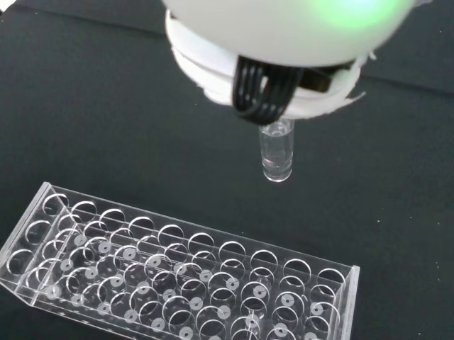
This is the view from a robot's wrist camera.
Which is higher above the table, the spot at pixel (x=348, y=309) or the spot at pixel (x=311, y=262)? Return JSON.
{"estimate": "spot at pixel (x=348, y=309)"}
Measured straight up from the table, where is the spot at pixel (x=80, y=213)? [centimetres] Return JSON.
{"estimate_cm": 2.8}
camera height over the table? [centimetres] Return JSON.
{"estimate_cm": 36.3}
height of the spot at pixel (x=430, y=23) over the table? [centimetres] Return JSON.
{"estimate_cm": 0.0}
